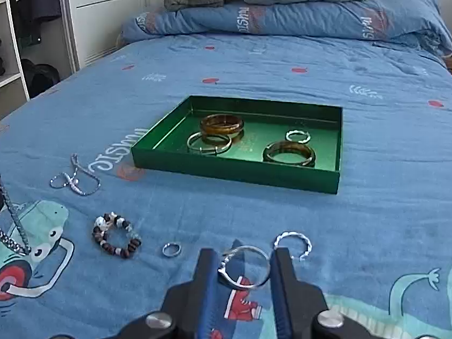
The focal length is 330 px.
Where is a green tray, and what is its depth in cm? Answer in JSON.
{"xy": [277, 113], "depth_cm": 60.1}
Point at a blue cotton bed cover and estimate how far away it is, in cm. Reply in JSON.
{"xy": [443, 234], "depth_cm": 32.7}
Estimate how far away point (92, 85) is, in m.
0.891
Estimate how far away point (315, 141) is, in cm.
52.6
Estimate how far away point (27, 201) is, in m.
0.424
